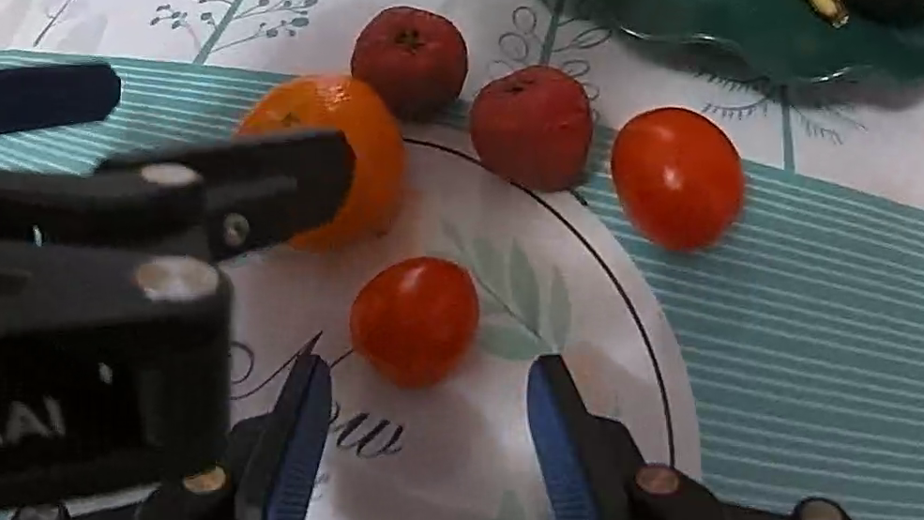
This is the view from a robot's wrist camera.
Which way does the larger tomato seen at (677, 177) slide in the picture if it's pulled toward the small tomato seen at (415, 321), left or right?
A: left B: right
A
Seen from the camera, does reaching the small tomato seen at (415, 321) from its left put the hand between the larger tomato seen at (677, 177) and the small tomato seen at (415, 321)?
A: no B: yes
A
